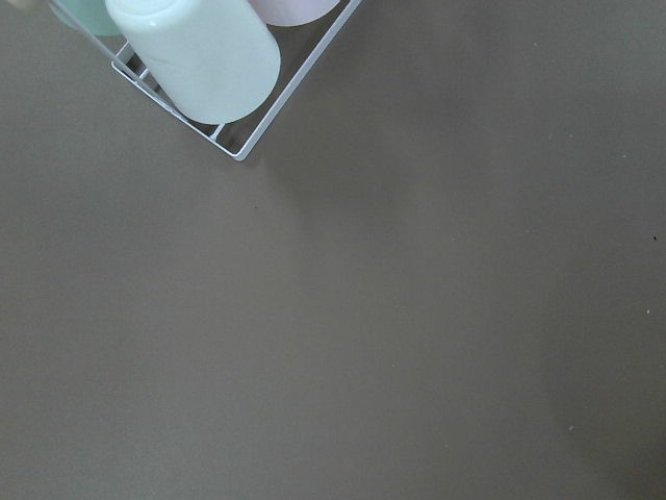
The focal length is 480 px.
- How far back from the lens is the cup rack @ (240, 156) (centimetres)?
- 37.6 cm
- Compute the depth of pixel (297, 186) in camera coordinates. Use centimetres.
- 37.8 cm
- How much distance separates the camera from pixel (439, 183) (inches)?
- 14.5 in
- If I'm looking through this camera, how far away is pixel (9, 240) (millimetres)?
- 393 mm
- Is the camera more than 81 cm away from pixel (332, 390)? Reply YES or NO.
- NO
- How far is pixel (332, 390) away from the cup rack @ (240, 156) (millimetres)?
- 192 mm
